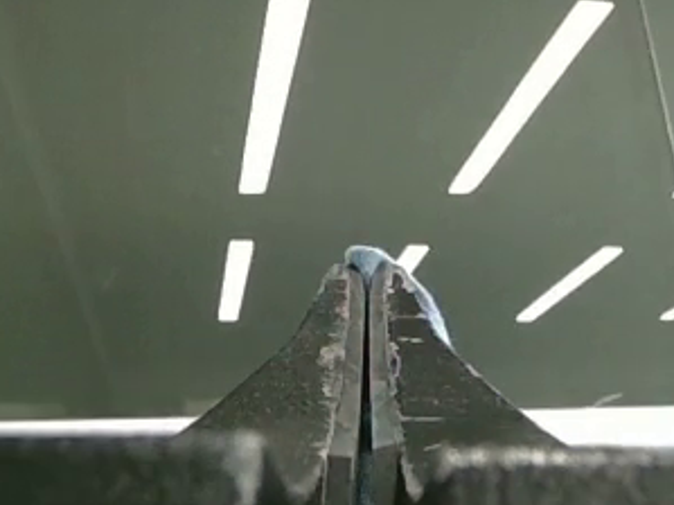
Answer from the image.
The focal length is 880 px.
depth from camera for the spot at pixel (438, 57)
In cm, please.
~113.1 cm.
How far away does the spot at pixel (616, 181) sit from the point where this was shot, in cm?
~111.9 cm.
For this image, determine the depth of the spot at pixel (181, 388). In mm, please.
~953 mm.
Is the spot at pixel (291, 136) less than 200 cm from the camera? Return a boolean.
True
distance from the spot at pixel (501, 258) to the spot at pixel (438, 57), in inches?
~10.8 in.
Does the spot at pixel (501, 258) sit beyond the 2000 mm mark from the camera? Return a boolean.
False
